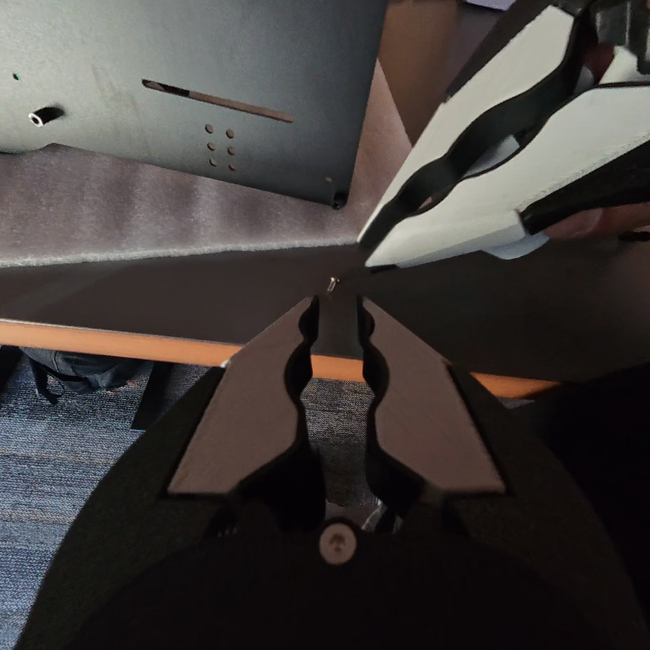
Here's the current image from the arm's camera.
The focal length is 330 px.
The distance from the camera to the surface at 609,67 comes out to 10.8 centimeters.
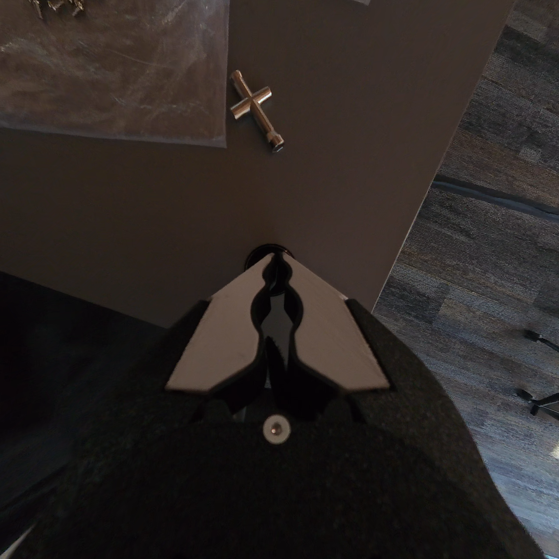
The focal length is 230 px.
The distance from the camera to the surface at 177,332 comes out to 8.1 centimeters.
